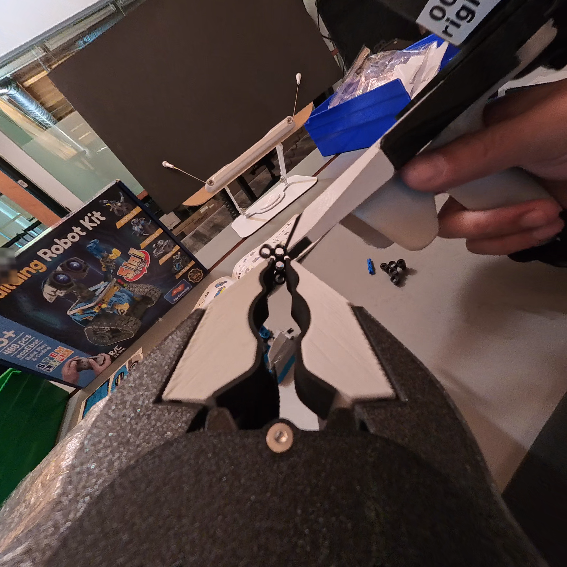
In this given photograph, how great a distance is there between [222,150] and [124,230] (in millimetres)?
228

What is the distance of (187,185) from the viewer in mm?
453

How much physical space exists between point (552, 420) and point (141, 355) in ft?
1.620

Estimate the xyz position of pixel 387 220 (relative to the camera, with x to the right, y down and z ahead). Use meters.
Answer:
(0.054, -0.033, 0.124)

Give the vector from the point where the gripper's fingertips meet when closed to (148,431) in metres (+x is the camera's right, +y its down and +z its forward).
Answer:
(-0.032, 0.049, -0.096)

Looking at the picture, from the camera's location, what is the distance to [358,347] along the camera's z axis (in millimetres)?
78

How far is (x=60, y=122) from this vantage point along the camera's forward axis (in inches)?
119.68

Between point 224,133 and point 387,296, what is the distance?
0.421 metres

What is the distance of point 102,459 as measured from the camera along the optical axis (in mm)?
51

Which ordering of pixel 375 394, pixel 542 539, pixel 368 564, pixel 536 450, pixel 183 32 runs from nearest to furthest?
pixel 368 564 < pixel 375 394 < pixel 542 539 < pixel 536 450 < pixel 183 32

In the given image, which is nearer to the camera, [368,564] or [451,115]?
[368,564]

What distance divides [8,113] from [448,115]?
4.608 m

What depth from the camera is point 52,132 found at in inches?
117.59

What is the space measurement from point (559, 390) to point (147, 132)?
599 millimetres

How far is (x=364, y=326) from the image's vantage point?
86 mm

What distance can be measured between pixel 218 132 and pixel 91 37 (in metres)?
4.201

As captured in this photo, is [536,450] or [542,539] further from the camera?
[536,450]

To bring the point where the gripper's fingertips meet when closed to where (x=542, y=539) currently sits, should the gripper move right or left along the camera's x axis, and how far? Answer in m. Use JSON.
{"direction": "right", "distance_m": 0.104}

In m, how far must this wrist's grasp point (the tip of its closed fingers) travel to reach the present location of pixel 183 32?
0.530

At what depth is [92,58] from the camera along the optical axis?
0.406m

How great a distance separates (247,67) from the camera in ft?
1.435

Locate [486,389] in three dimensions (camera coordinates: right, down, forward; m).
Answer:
(0.127, 0.066, 0.149)

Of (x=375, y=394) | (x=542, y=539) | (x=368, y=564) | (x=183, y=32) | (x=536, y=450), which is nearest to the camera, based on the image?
(x=368, y=564)

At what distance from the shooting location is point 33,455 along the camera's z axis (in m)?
0.335

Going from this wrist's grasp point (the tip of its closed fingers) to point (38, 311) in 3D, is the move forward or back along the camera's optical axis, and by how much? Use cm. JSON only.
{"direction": "forward", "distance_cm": 21.9}

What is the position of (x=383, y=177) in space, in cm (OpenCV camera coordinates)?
(4.6, -4.8, 10.8)

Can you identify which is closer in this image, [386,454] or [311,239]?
[386,454]
